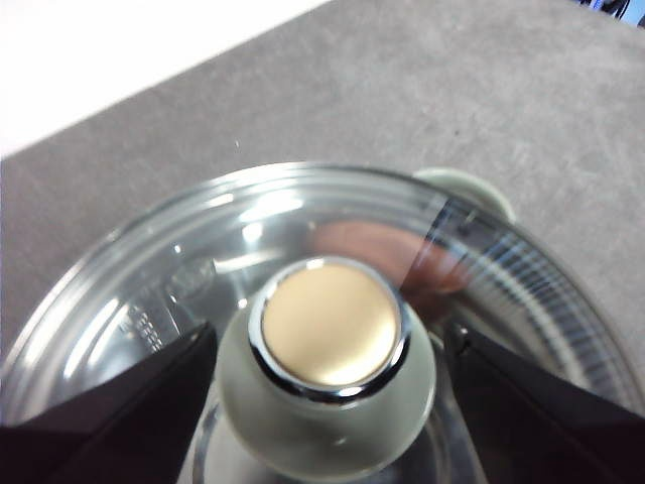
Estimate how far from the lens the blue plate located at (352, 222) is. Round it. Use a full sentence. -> I can't tell, because I don't see any blue plate.
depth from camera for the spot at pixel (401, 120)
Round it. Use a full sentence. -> From where the picture was taken, the spot at pixel (401, 120) is about 49 centimeters away.
